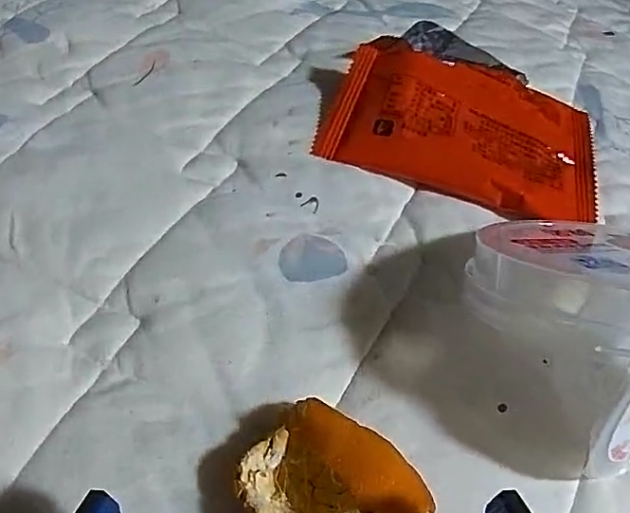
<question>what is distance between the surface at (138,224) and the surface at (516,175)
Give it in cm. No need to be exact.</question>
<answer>14 cm</answer>
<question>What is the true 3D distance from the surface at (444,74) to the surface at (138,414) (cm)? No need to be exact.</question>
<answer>18 cm</answer>
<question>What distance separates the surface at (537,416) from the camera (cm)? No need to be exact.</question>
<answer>17 cm</answer>
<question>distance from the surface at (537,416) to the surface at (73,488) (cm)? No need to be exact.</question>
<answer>14 cm</answer>
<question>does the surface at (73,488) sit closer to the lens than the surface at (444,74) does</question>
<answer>yes</answer>
